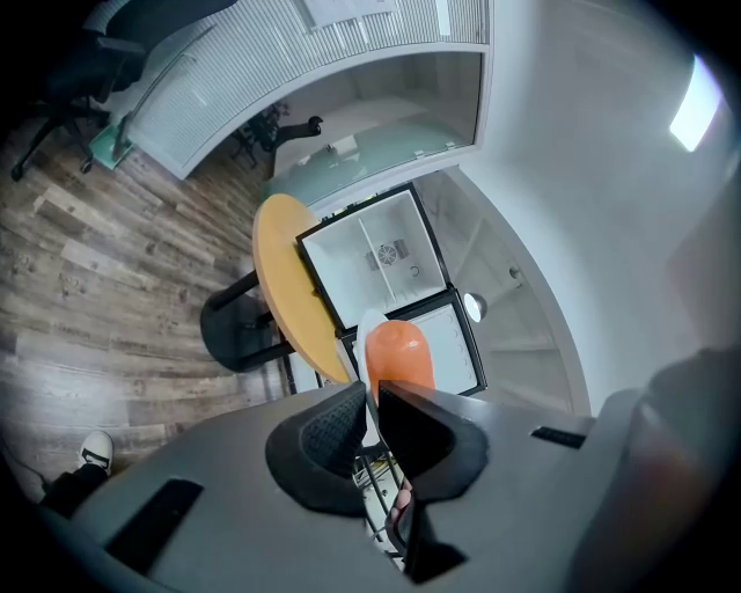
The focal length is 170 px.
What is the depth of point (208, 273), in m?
0.869
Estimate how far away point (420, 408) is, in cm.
6.9
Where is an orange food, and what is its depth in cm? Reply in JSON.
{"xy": [397, 351], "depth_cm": 11.2}
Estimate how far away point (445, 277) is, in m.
0.611
